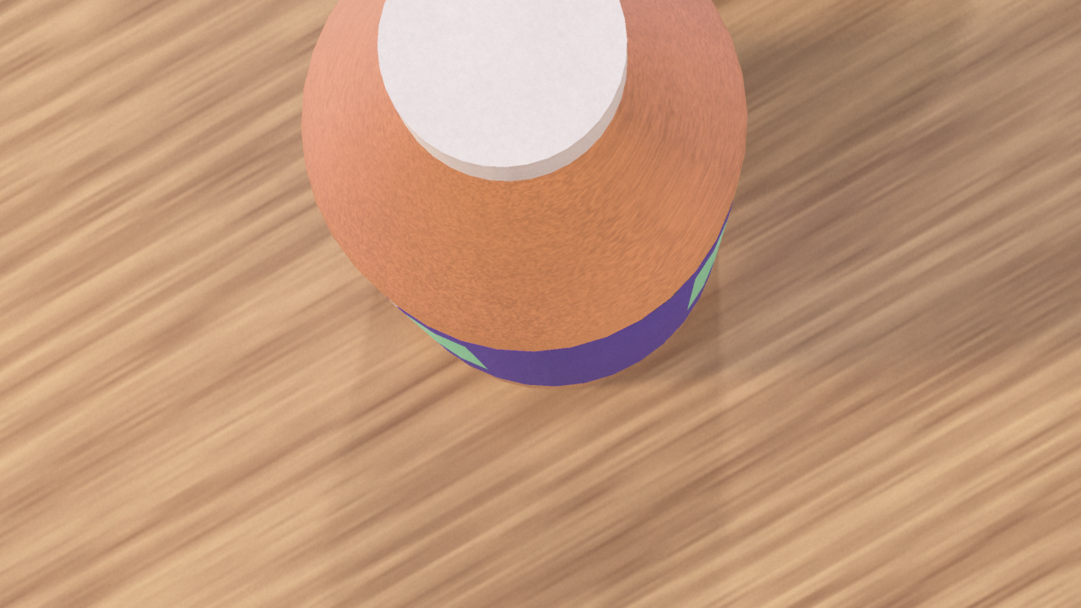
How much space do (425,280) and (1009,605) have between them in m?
0.18

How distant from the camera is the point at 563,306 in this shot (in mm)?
352

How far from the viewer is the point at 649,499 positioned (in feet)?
1.62

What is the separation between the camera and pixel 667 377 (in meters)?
0.49

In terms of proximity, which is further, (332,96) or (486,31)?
(332,96)

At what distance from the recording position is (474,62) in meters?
0.30

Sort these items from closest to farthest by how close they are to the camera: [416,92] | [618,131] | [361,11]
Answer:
[416,92] < [618,131] < [361,11]

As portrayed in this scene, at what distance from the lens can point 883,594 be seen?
0.49m

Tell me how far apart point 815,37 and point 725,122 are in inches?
5.92

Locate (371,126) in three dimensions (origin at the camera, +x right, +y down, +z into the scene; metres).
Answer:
(-0.023, -0.024, 0.338)

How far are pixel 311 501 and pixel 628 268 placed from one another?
16.3cm

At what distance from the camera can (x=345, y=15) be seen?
357 millimetres

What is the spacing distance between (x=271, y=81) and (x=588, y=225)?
0.589 ft

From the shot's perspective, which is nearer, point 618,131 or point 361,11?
point 618,131

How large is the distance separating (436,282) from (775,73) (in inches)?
6.54

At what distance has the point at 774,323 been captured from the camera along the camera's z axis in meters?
0.49

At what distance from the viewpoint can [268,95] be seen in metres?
0.50

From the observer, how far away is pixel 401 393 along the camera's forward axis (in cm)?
49.7

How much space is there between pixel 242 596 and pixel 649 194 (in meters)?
0.18

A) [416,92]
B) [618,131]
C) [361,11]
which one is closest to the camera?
[416,92]

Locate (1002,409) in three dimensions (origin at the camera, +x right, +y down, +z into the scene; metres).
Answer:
(0.090, 0.020, 0.492)

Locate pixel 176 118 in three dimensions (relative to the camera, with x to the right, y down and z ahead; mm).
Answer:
(-72, -37, 503)
